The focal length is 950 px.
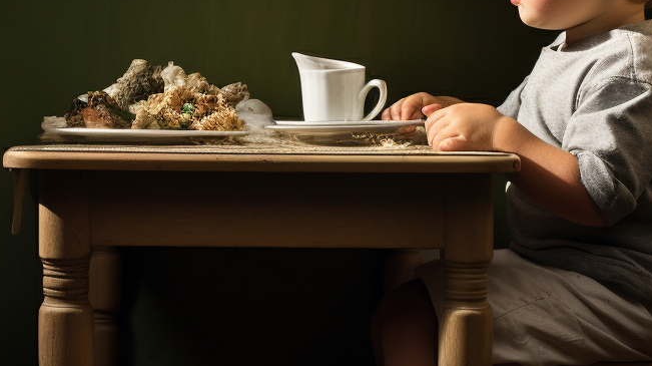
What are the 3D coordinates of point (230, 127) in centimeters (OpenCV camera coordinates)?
(-14, -8, 139)

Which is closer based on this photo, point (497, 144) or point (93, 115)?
point (497, 144)

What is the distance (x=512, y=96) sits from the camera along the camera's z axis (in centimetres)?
170

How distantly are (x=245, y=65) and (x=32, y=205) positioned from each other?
21.3 inches

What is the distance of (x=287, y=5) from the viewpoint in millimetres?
1940

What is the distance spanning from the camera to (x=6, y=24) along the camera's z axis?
190cm

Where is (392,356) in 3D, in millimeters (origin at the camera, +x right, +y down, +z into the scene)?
(91, 243, 1344)

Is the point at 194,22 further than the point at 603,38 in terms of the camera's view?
Yes

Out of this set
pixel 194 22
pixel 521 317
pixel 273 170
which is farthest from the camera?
pixel 194 22

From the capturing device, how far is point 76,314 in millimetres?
1117

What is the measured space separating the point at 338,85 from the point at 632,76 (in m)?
0.43

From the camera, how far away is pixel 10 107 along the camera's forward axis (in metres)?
1.92

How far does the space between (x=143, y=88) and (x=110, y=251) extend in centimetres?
32

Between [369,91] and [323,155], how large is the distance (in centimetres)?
92

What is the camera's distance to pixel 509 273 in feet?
4.42

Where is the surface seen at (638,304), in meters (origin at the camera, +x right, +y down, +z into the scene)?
(0.43, 0.17, 1.36)

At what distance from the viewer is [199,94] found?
1.49 metres

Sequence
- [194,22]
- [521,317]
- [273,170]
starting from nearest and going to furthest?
[273,170], [521,317], [194,22]

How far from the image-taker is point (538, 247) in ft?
4.79

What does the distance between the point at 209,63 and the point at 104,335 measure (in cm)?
59

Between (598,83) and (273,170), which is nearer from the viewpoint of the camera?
(273,170)

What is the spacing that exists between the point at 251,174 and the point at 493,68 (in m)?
0.95

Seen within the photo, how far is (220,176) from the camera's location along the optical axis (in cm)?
112
